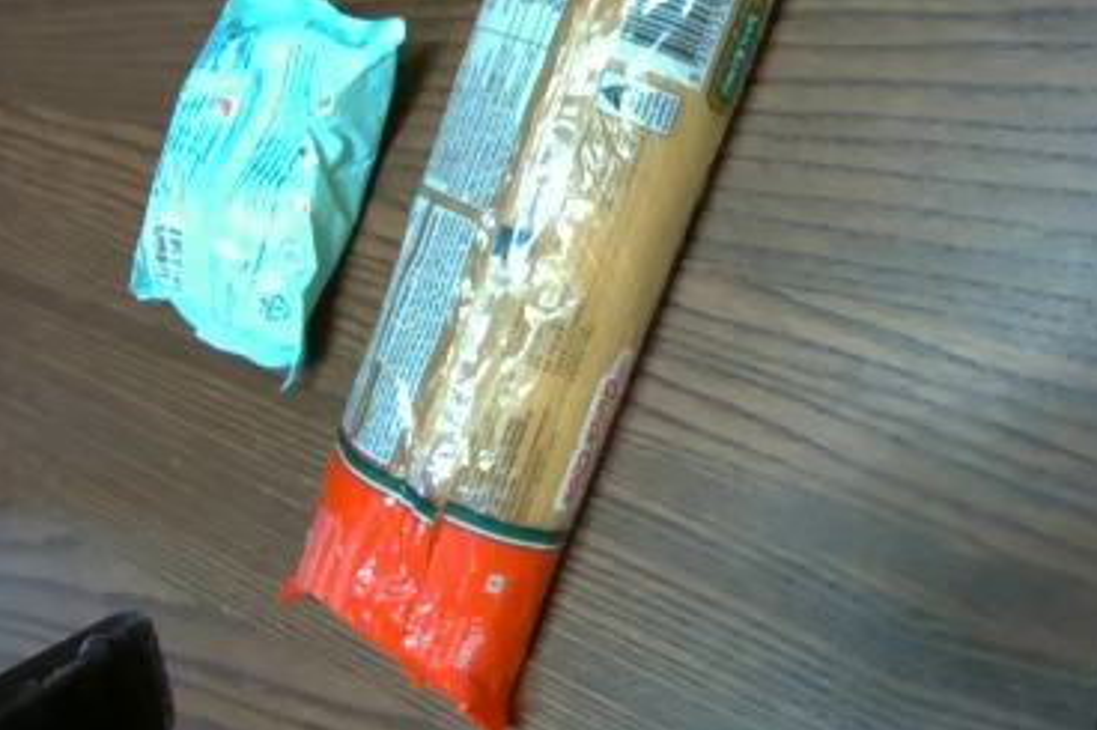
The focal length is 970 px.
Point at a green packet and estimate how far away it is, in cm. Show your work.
Pixel: (275, 126)
Opposite edges: (167, 143), (360, 204)
Size in the image = √((360 − 167)² + (204 − 143)²) = 202 px
Actual size ≈ 7.0 cm
Distance = focal length × actual size ÷ size in the image = 970 × 7.0 ÷ 202 = 33.6 cm
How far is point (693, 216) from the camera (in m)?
0.287
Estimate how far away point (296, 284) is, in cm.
31.9
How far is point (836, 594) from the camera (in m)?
0.263
